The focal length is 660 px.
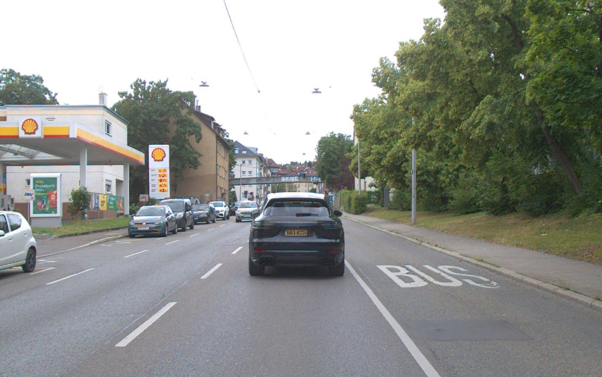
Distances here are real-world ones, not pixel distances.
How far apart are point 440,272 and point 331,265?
2.73m

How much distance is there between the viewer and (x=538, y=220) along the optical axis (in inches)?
965

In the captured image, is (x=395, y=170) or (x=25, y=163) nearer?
(x=395, y=170)

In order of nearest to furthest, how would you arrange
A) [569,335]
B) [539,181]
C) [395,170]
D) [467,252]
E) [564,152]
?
[569,335]
[467,252]
[564,152]
[539,181]
[395,170]

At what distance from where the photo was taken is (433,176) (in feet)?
129

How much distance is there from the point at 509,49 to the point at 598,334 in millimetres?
18509

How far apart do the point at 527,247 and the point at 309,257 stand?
8.71m

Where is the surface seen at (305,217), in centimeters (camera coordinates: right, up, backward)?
(9, -54, -1258)

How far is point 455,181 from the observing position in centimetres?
3899

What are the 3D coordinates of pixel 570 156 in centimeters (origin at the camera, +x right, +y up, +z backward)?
(998, 112, -2426)

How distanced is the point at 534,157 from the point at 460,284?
1420 centimetres

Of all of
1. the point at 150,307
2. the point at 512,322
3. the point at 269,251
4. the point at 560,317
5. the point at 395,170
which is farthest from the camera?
the point at 395,170

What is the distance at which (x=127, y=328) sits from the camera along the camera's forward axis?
26.4ft

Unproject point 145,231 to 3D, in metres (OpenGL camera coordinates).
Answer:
(-7.29, -1.89, -31.10)

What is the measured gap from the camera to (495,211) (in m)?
30.3

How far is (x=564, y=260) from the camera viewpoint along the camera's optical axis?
1482 cm

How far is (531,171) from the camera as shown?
1002 inches

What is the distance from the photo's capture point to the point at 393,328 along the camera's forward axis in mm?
8040

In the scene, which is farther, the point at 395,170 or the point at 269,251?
the point at 395,170

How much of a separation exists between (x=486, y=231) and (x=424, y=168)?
14669 millimetres

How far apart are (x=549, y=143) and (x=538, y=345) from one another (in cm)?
1770

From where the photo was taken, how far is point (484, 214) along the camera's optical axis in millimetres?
33015

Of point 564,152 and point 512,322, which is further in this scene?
point 564,152
